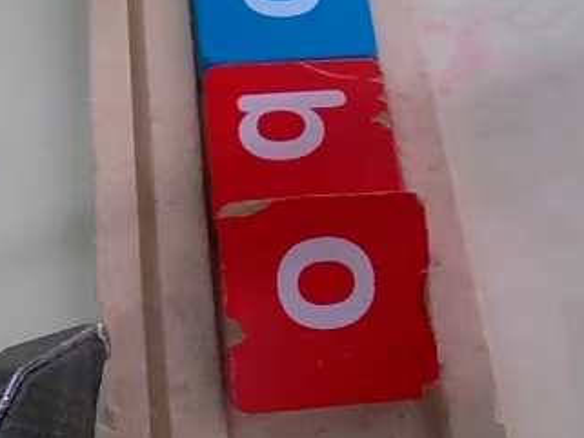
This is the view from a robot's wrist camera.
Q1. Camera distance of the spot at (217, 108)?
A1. 127 millimeters

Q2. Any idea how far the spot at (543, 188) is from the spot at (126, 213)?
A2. 74 millimeters

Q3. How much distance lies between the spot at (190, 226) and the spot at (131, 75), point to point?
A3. 33 millimeters

